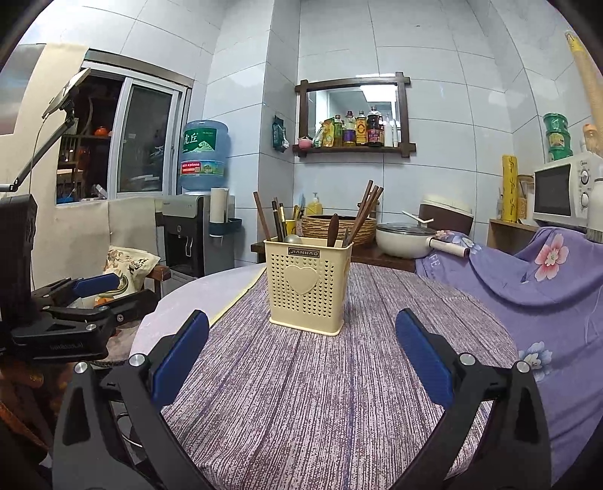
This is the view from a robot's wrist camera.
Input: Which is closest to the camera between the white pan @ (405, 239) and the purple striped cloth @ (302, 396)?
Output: the purple striped cloth
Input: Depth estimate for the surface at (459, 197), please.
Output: 111.4 cm
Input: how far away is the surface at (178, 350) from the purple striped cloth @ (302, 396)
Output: 21.6 cm
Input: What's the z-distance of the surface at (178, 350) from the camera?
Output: 7.7 cm
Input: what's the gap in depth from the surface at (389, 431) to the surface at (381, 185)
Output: 114.0 cm
